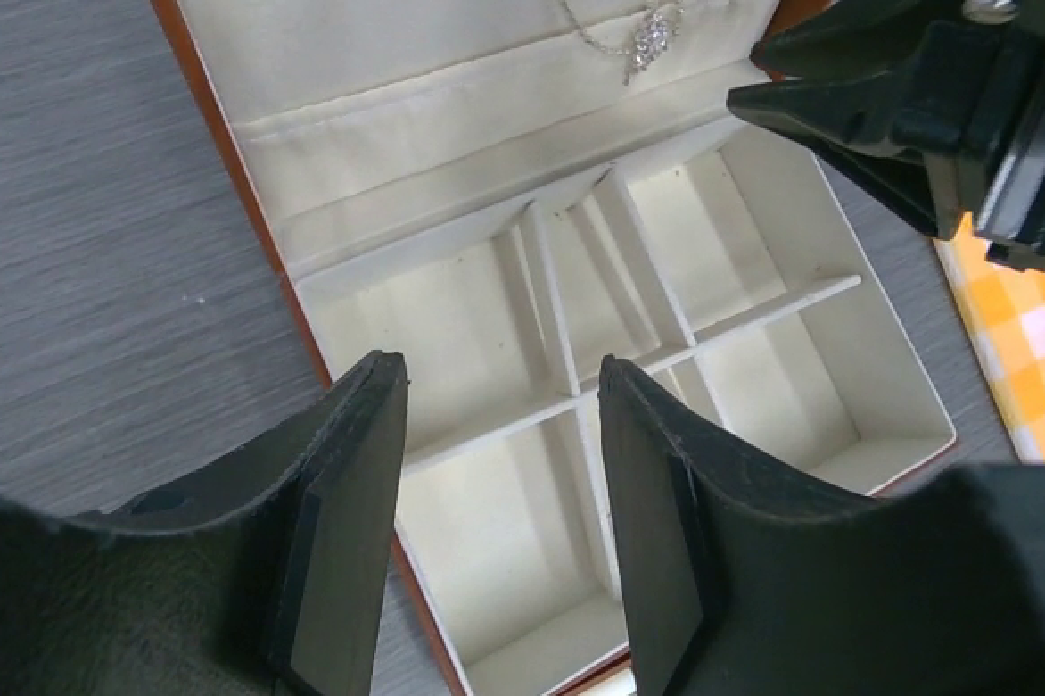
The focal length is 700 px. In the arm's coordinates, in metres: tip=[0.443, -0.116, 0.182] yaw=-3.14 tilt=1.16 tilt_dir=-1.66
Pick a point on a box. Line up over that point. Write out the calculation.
Box: pixel (485, 209)
Spot straight below the gripper: (432, 426)
Offset right in the image ≈ 0.013 m
Offset up in the image ≈ 0.079 m
Image right, in the arm's axes = (cos(yaw), sin(yaw)) = (cos(-3.14), sin(-3.14)) = (-1.000, -0.002)
Image up, in the arm's axes = (-sin(yaw), cos(yaw)) = (0.002, -1.000)
Move = offset right · image right + offset up · image up = 0.013 · (-1.000, -0.002) + 0.079 · (0.002, -1.000) = (-0.013, -0.079) m
New position = tip + move = (0.443, -0.116) + (-0.013, -0.079) = (0.430, -0.195) m
Distance to move = √((-0.013)² + (-0.079)²) = 0.080 m
Already lined up (within 0.02 m)? 0.080 ≥ 0.02, so no
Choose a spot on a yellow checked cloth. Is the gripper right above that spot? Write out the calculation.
Yellow checked cloth: pixel (1028, 345)
Spot straight below the gripper: (432, 426)
Offset right in the image ≈ 0.321 m
Offset up in the image ≈ 0.046 m
Image right, in the arm's axes = (cos(yaw), sin(yaw)) = (cos(-3.14), sin(-3.14)) = (-1.000, -0.002)
Image up, in the arm's axes = (-sin(yaw), cos(yaw)) = (0.002, -1.000)
Move = offset right · image right + offset up · image up = 0.321 · (-1.000, -0.002) + 0.046 · (0.002, -1.000) = (-0.321, -0.047) m
New position = tip + move = (0.443, -0.116) + (-0.321, -0.047) = (0.122, -0.163) m
Distance to move = √((-0.321)² + (-0.047)²) = 0.324 m
Lined up (within 0.02 m)? 0.324 ≥ 0.02, so no
